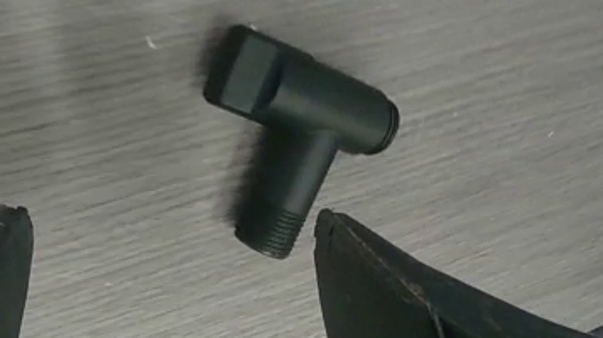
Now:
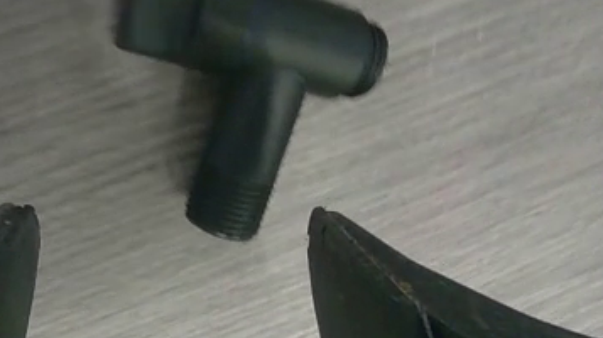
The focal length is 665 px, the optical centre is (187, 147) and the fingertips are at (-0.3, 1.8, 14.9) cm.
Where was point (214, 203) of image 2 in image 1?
[261, 227]
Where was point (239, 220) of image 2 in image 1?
[278, 242]
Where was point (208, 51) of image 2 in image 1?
[277, 111]
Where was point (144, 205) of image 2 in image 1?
[201, 226]
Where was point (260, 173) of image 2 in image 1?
[299, 206]
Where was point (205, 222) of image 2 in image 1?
[252, 241]
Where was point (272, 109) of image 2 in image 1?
[313, 158]
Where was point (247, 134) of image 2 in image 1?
[292, 175]
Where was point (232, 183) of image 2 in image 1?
[276, 212]
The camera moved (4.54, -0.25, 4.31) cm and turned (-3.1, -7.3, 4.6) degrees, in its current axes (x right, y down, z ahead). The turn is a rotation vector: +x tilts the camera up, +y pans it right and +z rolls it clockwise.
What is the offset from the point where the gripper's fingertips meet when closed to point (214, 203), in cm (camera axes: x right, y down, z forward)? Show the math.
Match in image 1: (261, 227)
Lens distortion: small
Corrected for the turn = (261, 227) rotated by (3.1, 7.3, -4.6) degrees = (353, 182)
Parallax in x = 353 - 214 = 139 px
Pixels from centre = 353 - 187 = 166 px
Depth = (focal length · move right - pixels from centre · move ahead) / parallax = (665 · 4.54 - 166 · 4.31) / 139 = (3019.1 - 715.46) / 139 = 2303.64 / 139 = 16.6 cm
Right of the camera = (x - centre x) · depth / focal length = (214 - 187) · 16.6 / 665 = 0.7 cm
Down from the camera = (y - centre y) · depth / focal length = (203 - 147) · 16.6 / 665 = 1.4 cm
From the fingertips = (right, down, depth) - fingertips = (0.7, 1.4, 16.6) - (-0.3, 1.8, 14.9) = (1.0, -0.4, 1.7) cm
Would the fingertips close on that exact spot? maybe
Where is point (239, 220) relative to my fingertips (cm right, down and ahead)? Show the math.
Match in image 1: (278, 242)
Lens distortion: small
Corrected for the turn = (278, 242) rotated by (3.1, 7.3, -4.6) degrees = (372, 196)
Parallax in x = 372 - 239 = 133 px
Pixels from centre = 372 - 187 = 185 px
Depth = (focal length · move right - pixels from centre · move ahead) / parallax = (665 · 4.54 - 185 · 4.31) / 133 = (3019.1 - 797.35) / 133 = 2221.75 / 133 = 16.7 cm
Right of the camera = (x - centre x) · depth / focal length = (239 - 187) · 16.7 / 665 = 1.3 cm
Down from the camera = (y - centre y) · depth / focal length = (220 - 147) · 16.7 / 665 = 1.8 cm
From the fingertips = (right, down, depth) - fingertips = (1.3, 1.8, 16.7) - (-0.3, 1.8, 14.9) = (1.6, 0.0, 1.8) cm
Would the fingertips close on that exact spot? maybe
